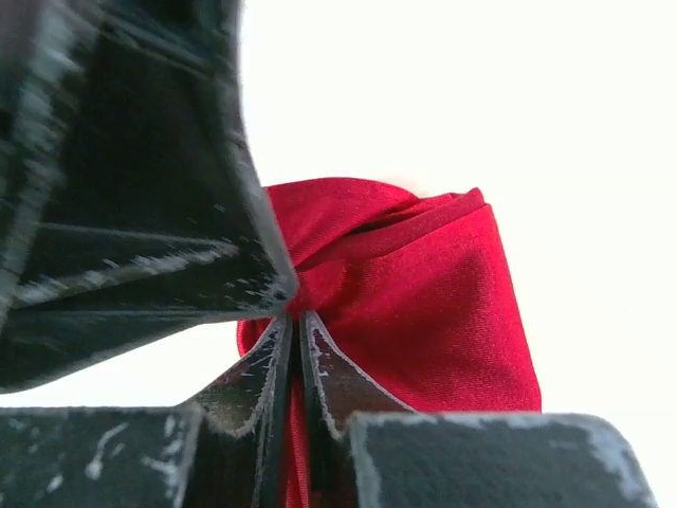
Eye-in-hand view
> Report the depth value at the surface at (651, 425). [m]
Approximately 0.142 metres
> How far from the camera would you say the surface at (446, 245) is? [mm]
Approximately 147 millimetres
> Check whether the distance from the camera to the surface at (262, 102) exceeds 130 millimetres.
Yep
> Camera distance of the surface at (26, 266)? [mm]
Approximately 68 millimetres
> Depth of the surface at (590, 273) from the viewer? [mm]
Approximately 153 millimetres
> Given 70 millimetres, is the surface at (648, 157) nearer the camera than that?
Nope
